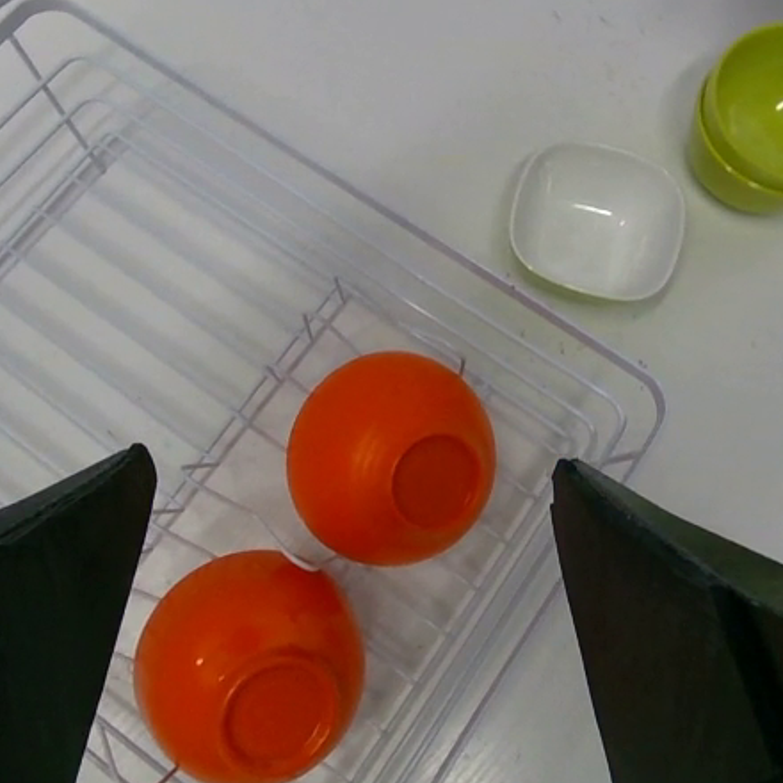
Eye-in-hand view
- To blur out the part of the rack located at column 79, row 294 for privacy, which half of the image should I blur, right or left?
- Left
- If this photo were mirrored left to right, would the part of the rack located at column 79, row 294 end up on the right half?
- Yes
